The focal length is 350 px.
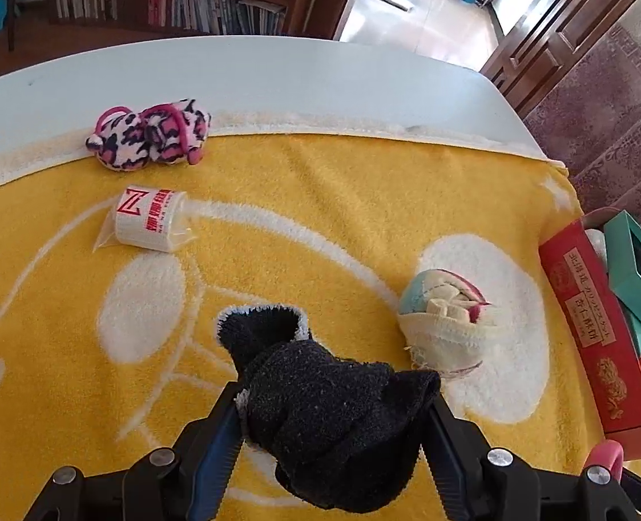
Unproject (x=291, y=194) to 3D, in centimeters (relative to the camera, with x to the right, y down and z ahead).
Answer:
(-2.1, -4.7, 25.0)

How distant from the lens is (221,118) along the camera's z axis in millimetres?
265

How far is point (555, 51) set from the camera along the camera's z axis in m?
0.857

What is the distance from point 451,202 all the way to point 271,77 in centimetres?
21.8

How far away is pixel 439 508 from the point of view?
163mm

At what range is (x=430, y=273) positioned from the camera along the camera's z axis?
0.669 feet

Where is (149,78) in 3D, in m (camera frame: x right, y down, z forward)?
(-0.175, -0.191, 0.297)

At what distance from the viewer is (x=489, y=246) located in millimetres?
275

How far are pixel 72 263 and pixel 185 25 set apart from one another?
1917 millimetres

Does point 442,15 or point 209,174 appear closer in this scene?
point 209,174

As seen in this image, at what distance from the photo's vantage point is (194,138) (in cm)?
22.2

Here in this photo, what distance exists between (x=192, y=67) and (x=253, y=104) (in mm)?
99

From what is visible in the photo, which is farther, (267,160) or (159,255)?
(267,160)

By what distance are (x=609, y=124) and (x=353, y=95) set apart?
0.688 m

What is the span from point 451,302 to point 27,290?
266 millimetres

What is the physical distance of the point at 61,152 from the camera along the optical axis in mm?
220

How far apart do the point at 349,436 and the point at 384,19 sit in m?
2.959

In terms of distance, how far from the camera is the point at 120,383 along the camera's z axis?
0.535 ft

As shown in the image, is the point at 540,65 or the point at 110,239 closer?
the point at 110,239

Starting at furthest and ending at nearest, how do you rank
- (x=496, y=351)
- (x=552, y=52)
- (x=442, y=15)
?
(x=442, y=15)
(x=552, y=52)
(x=496, y=351)

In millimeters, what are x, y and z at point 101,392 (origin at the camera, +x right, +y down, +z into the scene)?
(-122, 70, 157)

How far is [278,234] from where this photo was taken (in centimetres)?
23.2

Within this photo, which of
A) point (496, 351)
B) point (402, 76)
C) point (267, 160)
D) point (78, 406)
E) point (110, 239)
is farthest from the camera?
point (402, 76)
